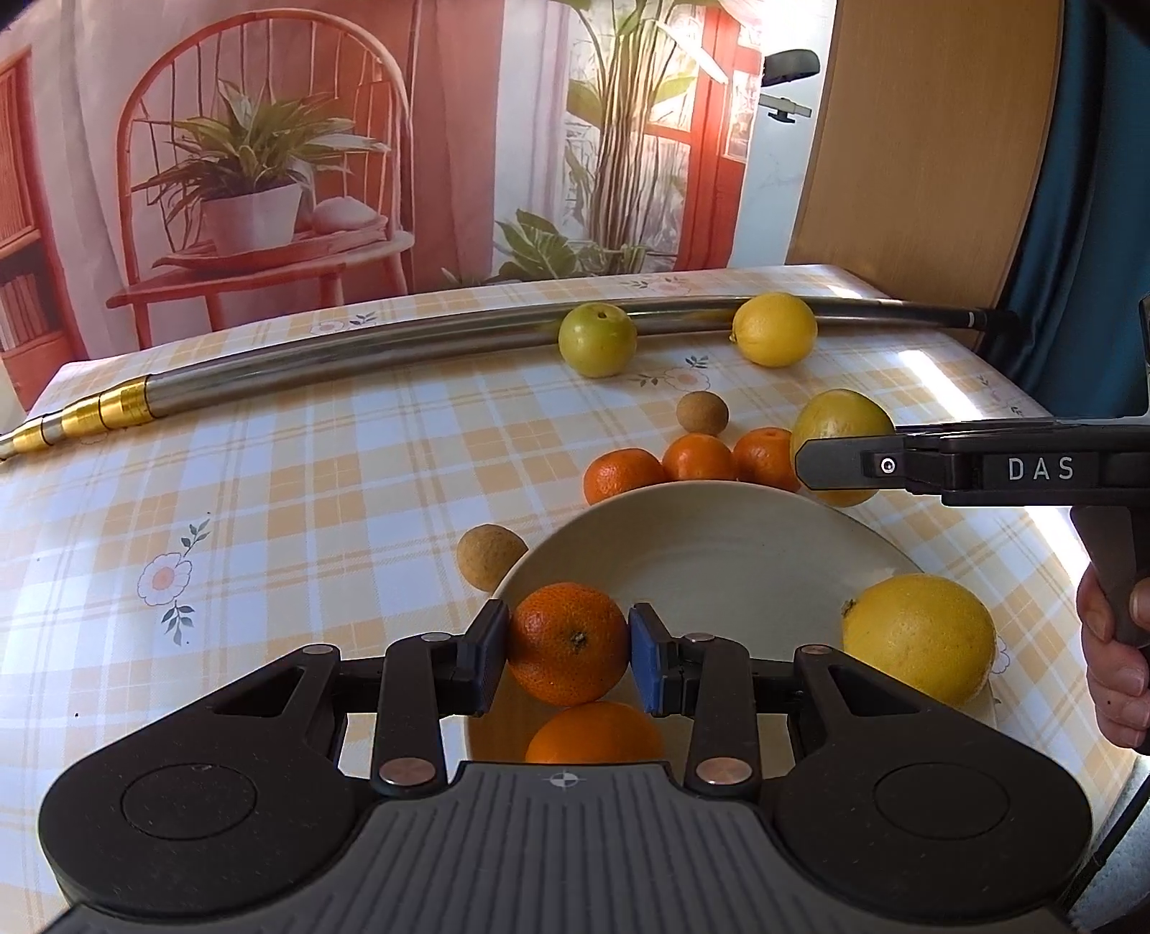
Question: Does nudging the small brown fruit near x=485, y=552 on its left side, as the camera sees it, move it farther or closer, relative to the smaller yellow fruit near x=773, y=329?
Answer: closer

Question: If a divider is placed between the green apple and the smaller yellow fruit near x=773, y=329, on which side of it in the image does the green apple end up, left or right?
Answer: left

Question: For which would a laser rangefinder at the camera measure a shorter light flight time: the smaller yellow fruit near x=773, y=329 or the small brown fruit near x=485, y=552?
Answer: the small brown fruit

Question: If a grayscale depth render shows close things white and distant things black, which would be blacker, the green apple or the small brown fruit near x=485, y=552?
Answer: the green apple

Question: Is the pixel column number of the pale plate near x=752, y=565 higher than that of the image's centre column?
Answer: yes

